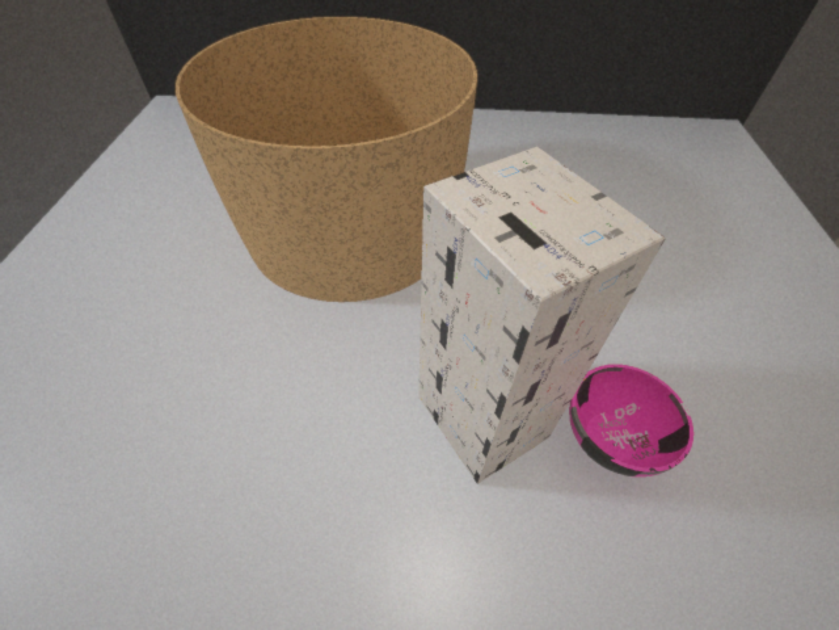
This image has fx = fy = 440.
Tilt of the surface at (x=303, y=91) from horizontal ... 88°
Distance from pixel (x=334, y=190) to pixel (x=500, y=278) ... 18.7 cm
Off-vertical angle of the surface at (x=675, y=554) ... 90°
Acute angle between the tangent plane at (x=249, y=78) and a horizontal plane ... 89°
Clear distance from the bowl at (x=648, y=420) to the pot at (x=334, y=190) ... 18.1 cm
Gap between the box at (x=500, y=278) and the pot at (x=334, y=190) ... 10.3 cm
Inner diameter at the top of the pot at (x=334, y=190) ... 24.2 cm
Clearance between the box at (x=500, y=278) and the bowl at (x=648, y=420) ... 0.8 cm
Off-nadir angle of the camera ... 39°
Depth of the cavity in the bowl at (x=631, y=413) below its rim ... 4.0 cm
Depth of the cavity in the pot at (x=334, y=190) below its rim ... 16.5 cm
